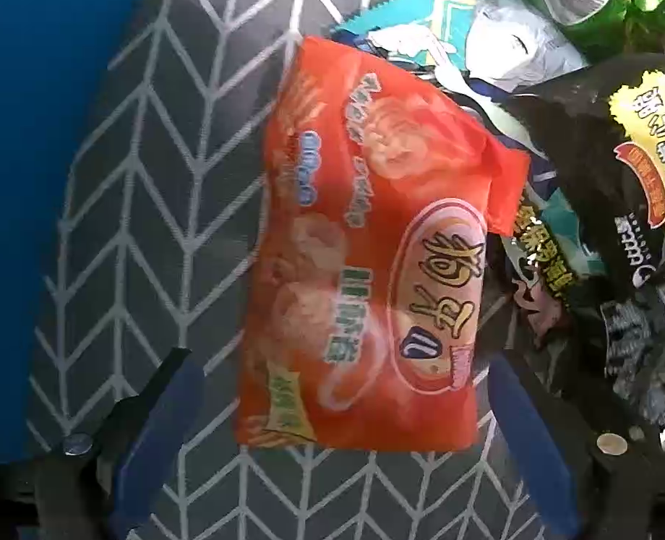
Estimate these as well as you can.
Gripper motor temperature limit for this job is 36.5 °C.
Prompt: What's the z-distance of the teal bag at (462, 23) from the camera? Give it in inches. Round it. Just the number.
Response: 6

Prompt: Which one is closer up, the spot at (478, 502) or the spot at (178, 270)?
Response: spot at (178, 270)

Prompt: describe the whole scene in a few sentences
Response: A shiny red-orange packet with Chinese-style lettering lies in the middle, with a gripper finger on either side of it near the bottom. Black, teal and silvery packaging is heaped along the right and top right, with something shiny and green in the top corner. A plain blue area runs down the left edge.

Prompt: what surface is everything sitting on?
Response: A dark grey fabric-like surface with a light herringbone line pattern.

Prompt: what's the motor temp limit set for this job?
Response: 36.5 °C

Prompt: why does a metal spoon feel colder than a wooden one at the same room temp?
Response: Metal conducts heat away from your hand faster than wood does.

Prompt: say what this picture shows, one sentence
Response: A red-orange snack packet lies between two blue-padded gripper fingers, with a pile of other wrappers and packets to its right.

